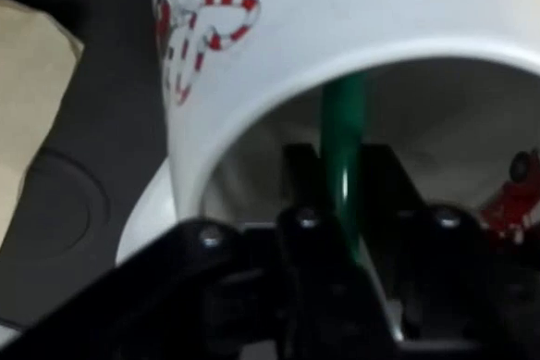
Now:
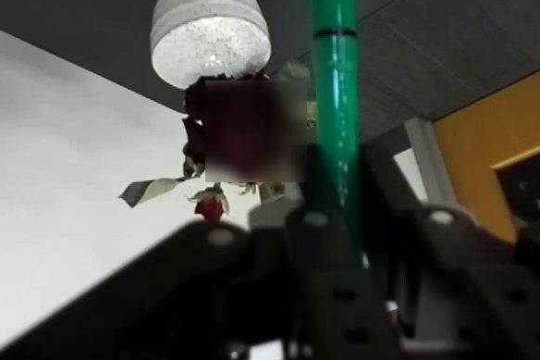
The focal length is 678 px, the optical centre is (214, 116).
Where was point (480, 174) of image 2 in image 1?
out of view
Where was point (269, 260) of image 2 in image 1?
on the gripper
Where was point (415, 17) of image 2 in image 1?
out of view
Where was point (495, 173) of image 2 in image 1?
out of view
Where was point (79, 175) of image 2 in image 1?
out of view
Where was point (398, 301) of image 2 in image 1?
on the gripper
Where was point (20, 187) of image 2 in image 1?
out of view
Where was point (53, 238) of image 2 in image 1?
out of view
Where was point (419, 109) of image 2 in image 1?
out of view
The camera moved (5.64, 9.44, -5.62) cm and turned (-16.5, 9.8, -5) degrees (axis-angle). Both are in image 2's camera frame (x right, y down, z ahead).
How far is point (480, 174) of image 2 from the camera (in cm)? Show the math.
Same point in image 1: out of view, so can't triangulate
Estimated depth: about 227.0 cm
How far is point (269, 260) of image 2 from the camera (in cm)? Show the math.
Same point in image 1: it moves with the camera, so can't triangulate
Estimated depth: about 12.3 cm
